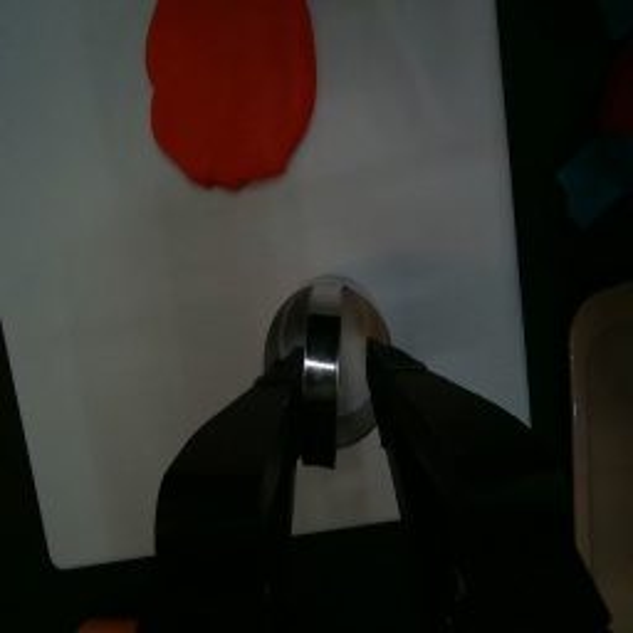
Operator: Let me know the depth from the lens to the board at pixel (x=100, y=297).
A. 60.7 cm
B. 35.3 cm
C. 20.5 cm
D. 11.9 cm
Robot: C. 20.5 cm
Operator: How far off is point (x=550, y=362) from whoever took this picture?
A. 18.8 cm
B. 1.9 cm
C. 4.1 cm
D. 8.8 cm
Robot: A. 18.8 cm
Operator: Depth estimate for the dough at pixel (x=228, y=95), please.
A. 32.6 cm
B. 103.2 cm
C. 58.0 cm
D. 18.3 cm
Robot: D. 18.3 cm
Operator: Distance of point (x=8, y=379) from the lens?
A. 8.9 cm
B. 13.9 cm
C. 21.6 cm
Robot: C. 21.6 cm
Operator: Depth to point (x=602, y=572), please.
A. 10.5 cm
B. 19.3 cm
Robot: B. 19.3 cm
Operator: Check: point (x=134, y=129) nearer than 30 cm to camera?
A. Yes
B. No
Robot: A. Yes
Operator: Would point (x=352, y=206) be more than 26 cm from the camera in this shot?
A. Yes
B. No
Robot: B. No
